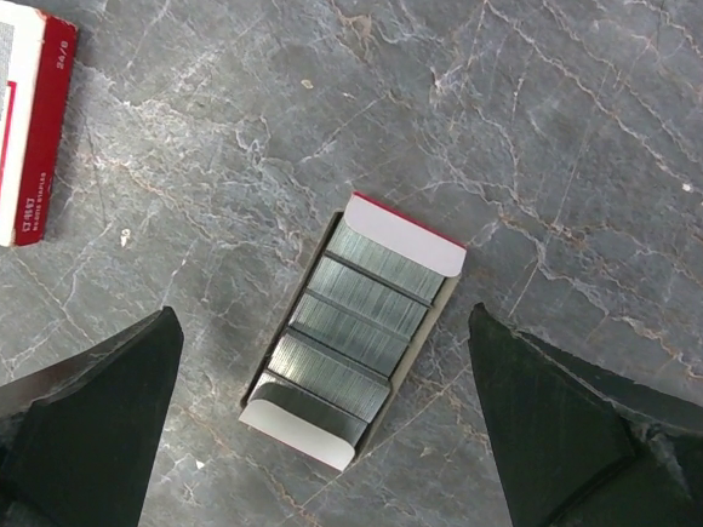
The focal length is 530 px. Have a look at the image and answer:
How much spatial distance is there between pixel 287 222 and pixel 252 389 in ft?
0.183

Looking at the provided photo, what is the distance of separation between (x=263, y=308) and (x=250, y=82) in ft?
0.226

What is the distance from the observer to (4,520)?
6.7 centimetres

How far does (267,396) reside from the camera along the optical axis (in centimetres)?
15.3

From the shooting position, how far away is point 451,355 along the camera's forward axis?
6.53 inches

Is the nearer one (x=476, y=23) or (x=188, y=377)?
(x=476, y=23)

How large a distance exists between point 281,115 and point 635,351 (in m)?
0.129

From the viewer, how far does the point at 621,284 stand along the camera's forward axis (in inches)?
6.31

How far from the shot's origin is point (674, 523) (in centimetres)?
6.5

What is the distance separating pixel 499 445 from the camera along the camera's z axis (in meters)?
0.126

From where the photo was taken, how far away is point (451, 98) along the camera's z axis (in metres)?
0.153

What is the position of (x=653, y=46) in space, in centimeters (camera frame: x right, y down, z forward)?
(8.4, -6.1, 14.9)

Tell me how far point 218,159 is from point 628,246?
126 mm

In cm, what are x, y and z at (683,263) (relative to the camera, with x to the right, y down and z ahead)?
(9.8, 0.0, 15.9)

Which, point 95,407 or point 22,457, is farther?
point 95,407

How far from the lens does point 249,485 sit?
17.6 cm

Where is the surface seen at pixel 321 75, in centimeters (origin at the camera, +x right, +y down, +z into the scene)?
(-0.9, -5.5, 15.3)

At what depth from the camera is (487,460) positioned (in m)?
0.171

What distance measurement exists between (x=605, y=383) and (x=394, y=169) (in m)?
0.087

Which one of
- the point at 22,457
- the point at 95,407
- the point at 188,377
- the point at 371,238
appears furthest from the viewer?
the point at 188,377

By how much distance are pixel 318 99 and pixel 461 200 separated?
0.170ft

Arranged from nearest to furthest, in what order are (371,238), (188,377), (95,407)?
(95,407), (371,238), (188,377)
